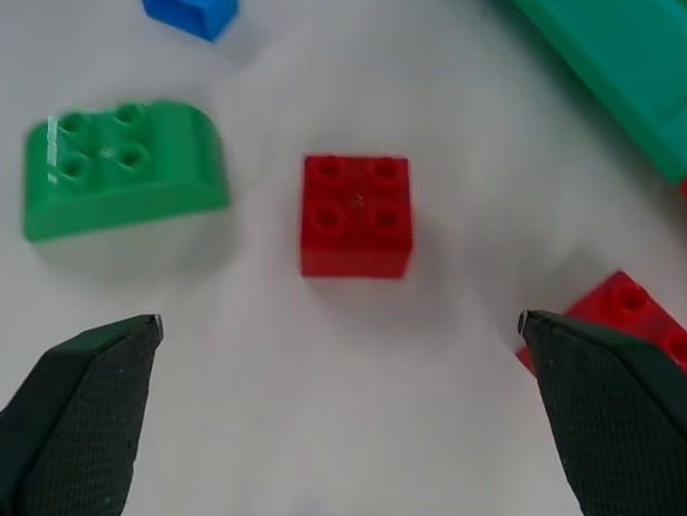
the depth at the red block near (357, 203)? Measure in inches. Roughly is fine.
6 inches, roughly.
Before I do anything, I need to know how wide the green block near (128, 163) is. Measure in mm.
Close to 35 millimetres.
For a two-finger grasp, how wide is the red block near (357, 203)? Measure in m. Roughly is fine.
It's about 0.03 metres across.
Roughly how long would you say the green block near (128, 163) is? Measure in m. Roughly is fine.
Maybe 0.06 metres.
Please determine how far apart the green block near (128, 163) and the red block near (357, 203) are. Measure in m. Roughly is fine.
approx 0.07 metres
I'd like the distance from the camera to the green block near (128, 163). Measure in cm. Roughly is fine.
The green block near (128, 163) sits about 16 centimetres away.
